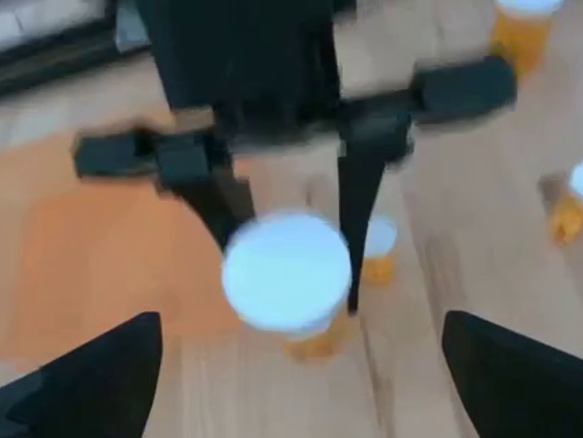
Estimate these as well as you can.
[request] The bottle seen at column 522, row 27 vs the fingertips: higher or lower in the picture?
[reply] higher
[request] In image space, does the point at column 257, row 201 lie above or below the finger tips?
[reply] above
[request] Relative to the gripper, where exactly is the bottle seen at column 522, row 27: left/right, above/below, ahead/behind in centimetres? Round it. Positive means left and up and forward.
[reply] [-18, +10, +27]
